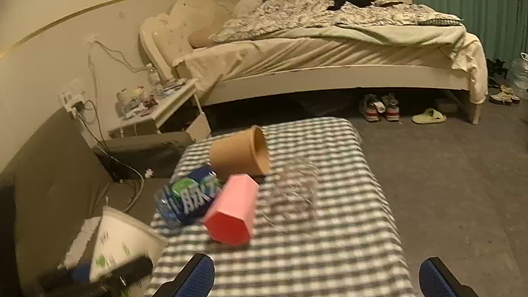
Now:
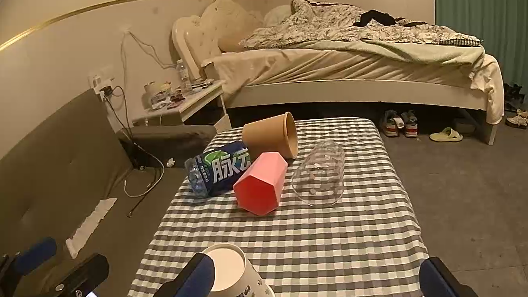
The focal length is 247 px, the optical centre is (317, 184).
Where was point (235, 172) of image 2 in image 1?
[205, 200]
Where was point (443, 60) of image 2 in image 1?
[422, 41]
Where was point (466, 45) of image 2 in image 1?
[446, 24]
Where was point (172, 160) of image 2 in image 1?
[150, 170]
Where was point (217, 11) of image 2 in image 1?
[185, 7]
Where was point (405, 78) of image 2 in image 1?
[383, 62]
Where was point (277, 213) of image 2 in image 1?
[251, 242]
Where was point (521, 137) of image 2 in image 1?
[505, 114]
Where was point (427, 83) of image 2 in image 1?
[407, 65]
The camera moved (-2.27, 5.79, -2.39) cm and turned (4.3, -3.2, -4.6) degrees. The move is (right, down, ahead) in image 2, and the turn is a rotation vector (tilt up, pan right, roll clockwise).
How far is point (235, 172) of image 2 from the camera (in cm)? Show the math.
In image 1: (205, 200)
Lens distortion: too large to triangulate
Depth ≈ 38.5 cm
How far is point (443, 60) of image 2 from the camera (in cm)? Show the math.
In image 1: (422, 41)
Lens distortion: too large to triangulate
Depth ≈ 112.7 cm
